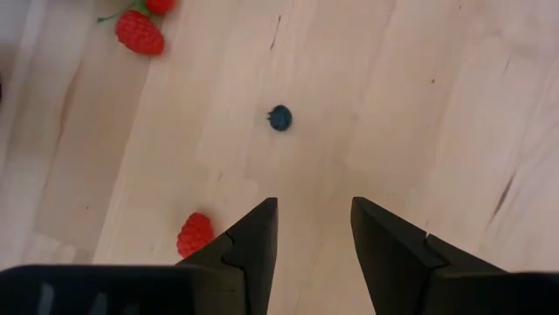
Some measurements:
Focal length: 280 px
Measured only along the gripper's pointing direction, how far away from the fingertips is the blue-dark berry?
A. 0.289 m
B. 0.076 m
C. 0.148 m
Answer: B
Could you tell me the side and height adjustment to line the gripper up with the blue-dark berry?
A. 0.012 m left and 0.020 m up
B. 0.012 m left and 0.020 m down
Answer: A
